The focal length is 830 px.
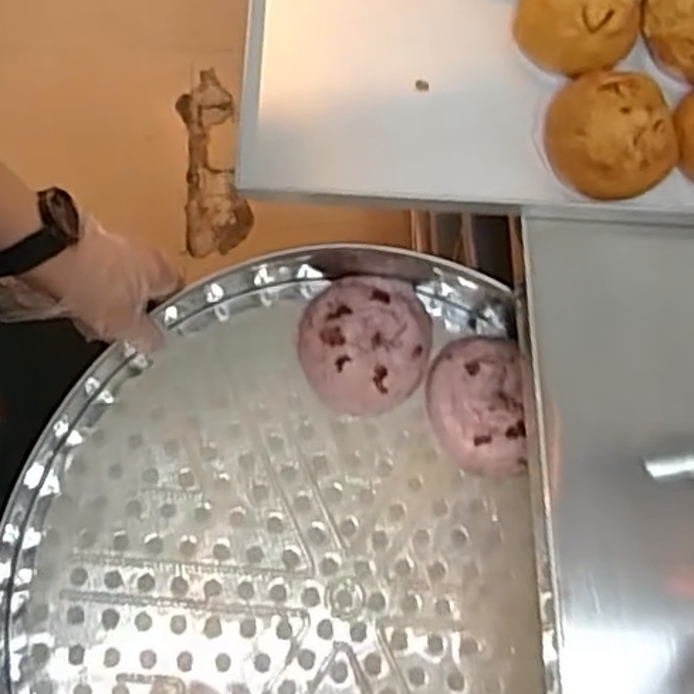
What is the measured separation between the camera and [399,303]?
2.281ft

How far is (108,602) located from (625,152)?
0.502 metres

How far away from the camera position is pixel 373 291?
69.1 centimetres

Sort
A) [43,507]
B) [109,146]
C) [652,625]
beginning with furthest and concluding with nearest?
[109,146] > [652,625] > [43,507]

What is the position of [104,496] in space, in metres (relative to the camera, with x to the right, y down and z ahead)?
(-0.194, 0.115, 0.680)

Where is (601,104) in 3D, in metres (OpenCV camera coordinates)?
(0.170, -0.163, 0.547)

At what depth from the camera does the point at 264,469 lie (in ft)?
2.297

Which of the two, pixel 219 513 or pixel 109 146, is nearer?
pixel 219 513

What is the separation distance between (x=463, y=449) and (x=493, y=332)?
0.107 m

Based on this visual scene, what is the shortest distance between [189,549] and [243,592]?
53mm

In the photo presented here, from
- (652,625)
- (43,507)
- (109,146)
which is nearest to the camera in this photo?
(43,507)

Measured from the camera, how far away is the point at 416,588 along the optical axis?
0.696 m

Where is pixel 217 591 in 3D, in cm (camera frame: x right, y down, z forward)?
(-10.1, 18.4, 67.9)

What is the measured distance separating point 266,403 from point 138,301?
0.185 m

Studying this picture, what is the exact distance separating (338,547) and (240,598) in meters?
0.085

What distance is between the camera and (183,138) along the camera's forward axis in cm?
145.8

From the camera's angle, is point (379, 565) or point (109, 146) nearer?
point (379, 565)

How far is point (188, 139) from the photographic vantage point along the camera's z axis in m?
1.456

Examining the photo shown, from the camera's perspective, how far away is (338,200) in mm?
559

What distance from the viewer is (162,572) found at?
0.677 m

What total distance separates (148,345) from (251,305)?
0.146 meters

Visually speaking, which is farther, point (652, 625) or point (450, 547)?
point (652, 625)

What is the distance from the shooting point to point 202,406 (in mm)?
696
